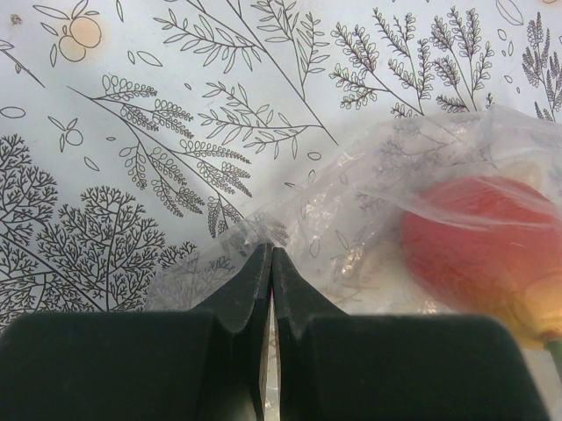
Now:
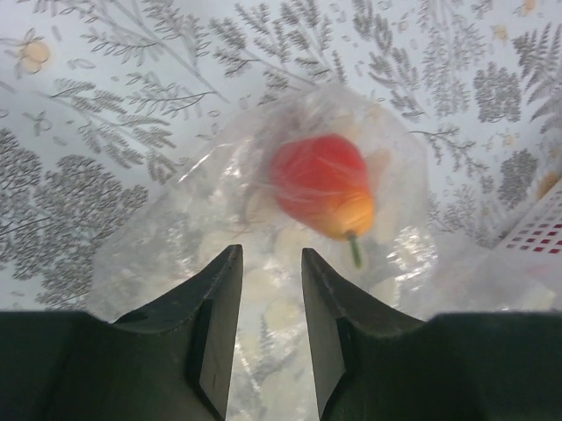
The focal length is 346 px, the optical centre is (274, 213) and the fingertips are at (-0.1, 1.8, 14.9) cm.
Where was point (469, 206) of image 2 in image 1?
out of view
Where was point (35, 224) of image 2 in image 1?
[31, 279]
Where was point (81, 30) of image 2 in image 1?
[155, 10]
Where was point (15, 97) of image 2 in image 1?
[41, 92]
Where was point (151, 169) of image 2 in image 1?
[212, 222]
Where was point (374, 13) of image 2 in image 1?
[550, 50]
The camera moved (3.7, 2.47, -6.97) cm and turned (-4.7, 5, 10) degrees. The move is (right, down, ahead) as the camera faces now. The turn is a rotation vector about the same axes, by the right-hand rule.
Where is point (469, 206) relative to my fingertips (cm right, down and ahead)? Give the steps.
Same point in image 1: out of view, so can't triangulate
Depth by eye ~ 32.9 cm
Right of the camera ~ 18.8 cm
Down from the camera ~ -0.7 cm
Offset = (right, down, depth) - fingertips = (18.8, -0.7, 32.9) - (-0.1, 1.8, 14.9) = (18.9, -2.5, 18.0) cm
Between the fingers? no
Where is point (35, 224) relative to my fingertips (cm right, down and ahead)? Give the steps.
Same point in image 1: (31, 279)
Lens distortion: small
With the camera's turn undone = (31, 279) rotated by (4.7, -5, -10) degrees = (2, 299)
Shift in y = 299 - 224 = 75 px
Pixels from centre = 299 - 213 = 86 px
Depth = (focal length * move down - pixels from centre * move ahead) / shift = (346 * 2.47 - 86 * (-6.97)) / 75 = (854.62 - (-599.42)) / 75 = 1454.04 / 75 = 19.4 cm
Right of the camera ~ -13.6 cm
Down from the camera ~ 0.6 cm
Offset = (right, down, depth) - fingertips = (-13.6, 0.6, 19.4) - (-0.1, 1.8, 14.9) = (-13.5, -1.2, 4.5) cm
Between the fingers? no
